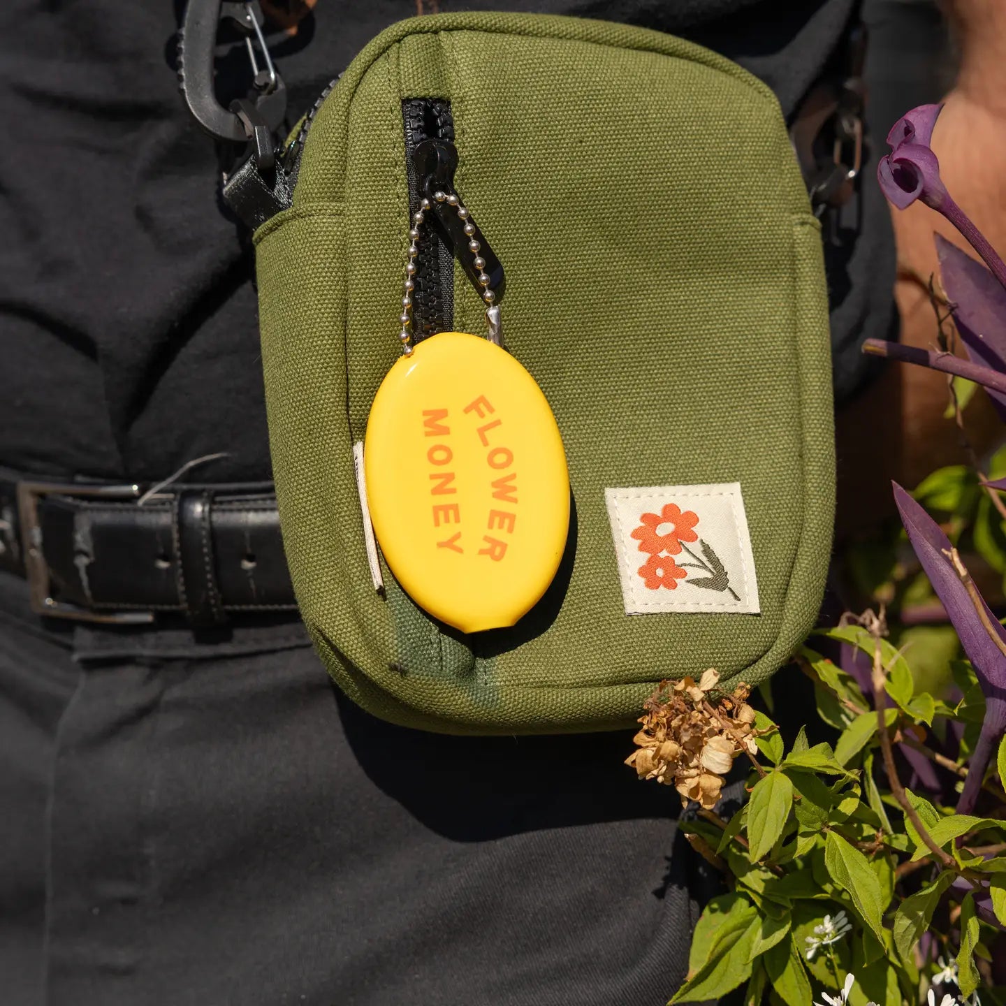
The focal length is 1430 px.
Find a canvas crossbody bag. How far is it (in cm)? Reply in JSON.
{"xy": [603, 340], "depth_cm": 38.7}
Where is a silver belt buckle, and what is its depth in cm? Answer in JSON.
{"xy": [38, 557], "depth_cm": 43.4}
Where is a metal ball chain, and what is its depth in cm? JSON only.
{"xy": [413, 265], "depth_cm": 36.4}
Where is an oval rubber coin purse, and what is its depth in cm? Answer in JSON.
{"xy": [467, 481], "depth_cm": 36.7}
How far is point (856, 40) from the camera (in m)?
0.43
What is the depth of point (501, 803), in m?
0.41
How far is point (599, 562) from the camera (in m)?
0.38
